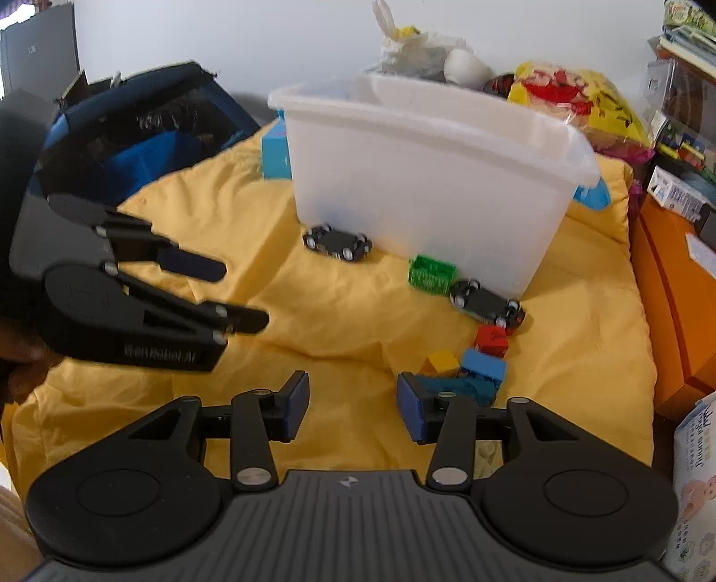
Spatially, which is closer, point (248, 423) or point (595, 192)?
point (248, 423)

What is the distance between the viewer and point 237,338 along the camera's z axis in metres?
0.230

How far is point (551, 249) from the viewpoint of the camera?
318 mm

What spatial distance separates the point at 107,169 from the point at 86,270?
0.653 meters

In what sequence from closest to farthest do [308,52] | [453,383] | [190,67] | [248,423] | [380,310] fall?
[248,423] < [453,383] < [380,310] < [190,67] < [308,52]

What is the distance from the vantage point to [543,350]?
221 mm

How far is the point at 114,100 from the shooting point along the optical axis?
15.13 inches

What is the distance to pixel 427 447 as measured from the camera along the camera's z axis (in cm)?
17.6

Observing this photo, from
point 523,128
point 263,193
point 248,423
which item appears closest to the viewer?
point 248,423

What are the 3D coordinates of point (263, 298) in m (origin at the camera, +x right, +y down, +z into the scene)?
(-0.073, -0.002, 0.261)

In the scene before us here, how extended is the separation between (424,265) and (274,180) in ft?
0.773

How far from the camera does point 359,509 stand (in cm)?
4.6

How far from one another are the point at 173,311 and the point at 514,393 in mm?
206

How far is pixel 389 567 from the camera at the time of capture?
0.034 metres

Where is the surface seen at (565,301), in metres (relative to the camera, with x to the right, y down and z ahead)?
(0.192, 0.001, 0.260)

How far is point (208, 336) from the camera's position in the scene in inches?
5.28

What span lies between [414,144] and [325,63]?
0.743 meters

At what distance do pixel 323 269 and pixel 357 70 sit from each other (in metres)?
0.704

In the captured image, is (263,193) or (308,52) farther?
(308,52)

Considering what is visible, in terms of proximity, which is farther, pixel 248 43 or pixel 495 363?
pixel 248 43

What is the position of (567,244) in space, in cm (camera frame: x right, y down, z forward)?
(24.5, -6.5, 32.4)

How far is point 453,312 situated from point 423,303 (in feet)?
0.083

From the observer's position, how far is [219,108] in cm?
68.6
